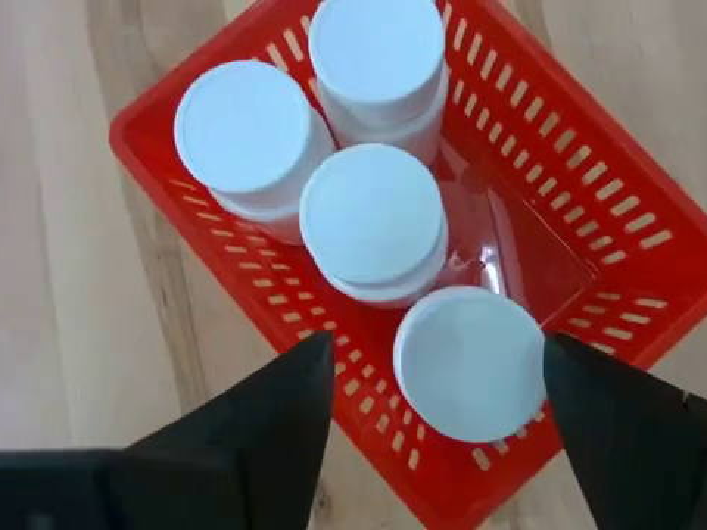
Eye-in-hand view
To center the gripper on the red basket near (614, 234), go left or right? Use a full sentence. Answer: Relative to my fingers, the red basket near (614, 234) is on my right.
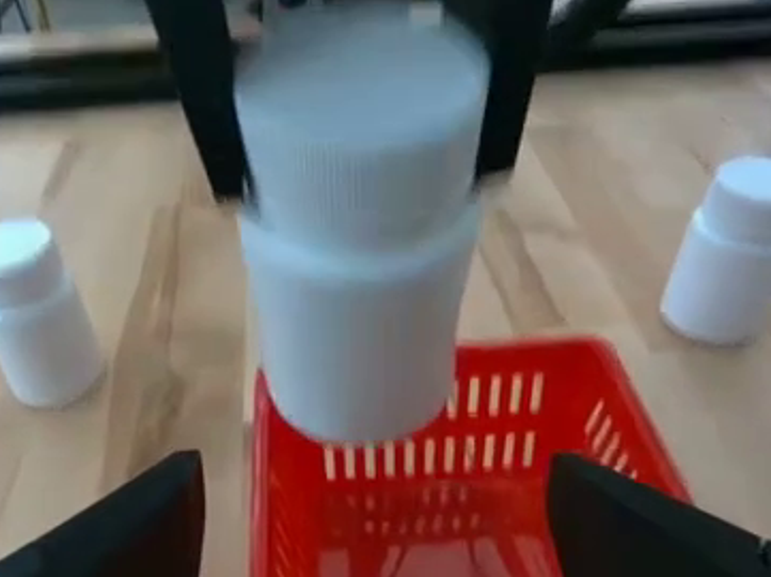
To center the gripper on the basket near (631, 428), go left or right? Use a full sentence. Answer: Relative to my fingers, the basket near (631, 428) is on my right.
